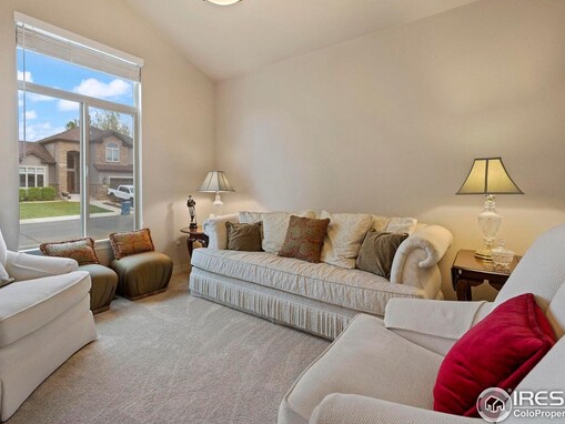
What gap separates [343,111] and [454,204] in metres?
1.41

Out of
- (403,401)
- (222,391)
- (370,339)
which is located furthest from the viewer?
(222,391)

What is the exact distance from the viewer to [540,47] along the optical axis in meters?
2.34

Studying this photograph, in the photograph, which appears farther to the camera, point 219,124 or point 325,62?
point 219,124

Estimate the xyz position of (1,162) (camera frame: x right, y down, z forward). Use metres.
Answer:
(-2.42, -0.43, 2.32)

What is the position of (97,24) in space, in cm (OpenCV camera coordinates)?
(-196, -197, 291)

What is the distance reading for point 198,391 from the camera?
1.62m

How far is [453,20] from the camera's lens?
263 centimetres

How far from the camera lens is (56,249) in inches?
101

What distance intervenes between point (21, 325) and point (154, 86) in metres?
2.95

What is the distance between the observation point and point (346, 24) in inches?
115

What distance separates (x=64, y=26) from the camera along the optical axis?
2.66m

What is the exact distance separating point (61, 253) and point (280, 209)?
2333 millimetres

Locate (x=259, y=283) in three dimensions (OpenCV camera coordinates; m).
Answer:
(-0.22, 0.62, 2.58)

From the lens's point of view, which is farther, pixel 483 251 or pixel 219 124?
pixel 219 124

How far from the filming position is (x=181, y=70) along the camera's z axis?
3749mm

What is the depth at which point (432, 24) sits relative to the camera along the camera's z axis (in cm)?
272

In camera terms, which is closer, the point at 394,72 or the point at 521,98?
the point at 521,98

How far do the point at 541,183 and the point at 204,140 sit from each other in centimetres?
359

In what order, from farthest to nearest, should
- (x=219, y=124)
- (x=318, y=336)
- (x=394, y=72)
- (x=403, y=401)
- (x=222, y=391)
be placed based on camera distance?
(x=219, y=124)
(x=394, y=72)
(x=318, y=336)
(x=222, y=391)
(x=403, y=401)

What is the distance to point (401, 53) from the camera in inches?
113

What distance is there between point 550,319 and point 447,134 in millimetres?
2085

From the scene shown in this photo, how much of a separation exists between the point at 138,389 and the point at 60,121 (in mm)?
2628
